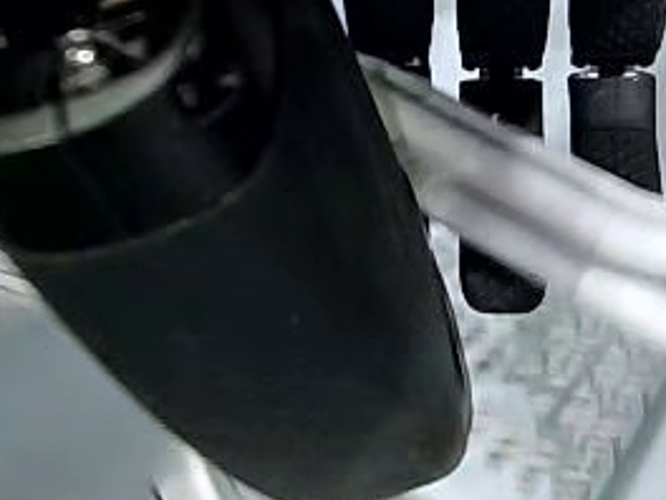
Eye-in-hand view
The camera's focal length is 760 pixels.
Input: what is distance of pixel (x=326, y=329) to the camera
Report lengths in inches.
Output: 2.9 inches
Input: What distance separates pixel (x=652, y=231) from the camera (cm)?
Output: 10.0 centimeters
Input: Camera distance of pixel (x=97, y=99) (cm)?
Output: 5.4 centimeters
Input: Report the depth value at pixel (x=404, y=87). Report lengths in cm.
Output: 10.6 centimeters
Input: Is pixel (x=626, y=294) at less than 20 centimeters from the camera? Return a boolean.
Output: true
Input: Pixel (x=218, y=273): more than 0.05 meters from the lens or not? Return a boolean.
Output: true
